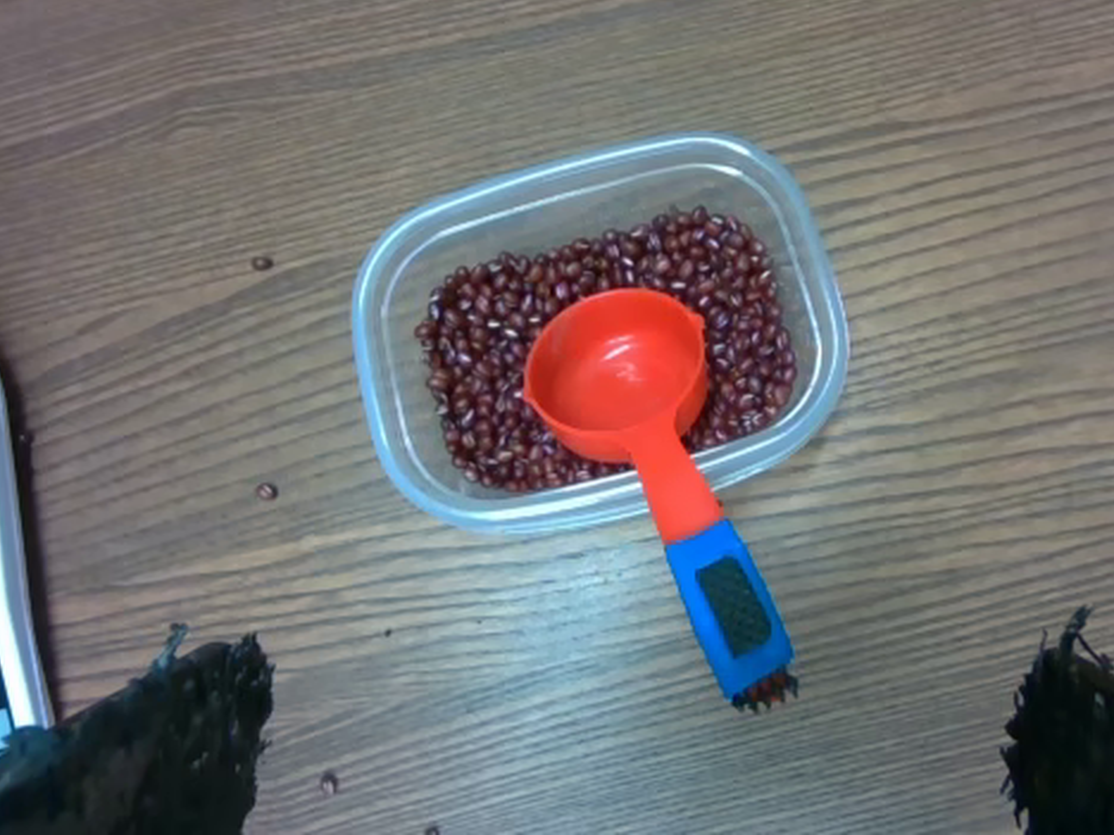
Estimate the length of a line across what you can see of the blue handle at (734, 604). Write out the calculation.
Real size: about 2.2 cm
Edges: (693, 625), (766, 590)
Size in the image = sqrt((766 - 693)^2 + (625 - 590)^2) = 81 px
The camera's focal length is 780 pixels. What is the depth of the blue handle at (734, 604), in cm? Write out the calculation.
Depth = focal length * real size / size in the image = 780 * 2.2 / 81 = 21.2 cm
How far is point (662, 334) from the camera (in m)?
0.285
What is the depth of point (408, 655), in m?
0.312
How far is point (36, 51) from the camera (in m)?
0.372
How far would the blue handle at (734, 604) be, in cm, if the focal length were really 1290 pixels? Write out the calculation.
Depth = focal length * real size / size in the image = 1290 * 2.2 / 81 = 35.0 cm
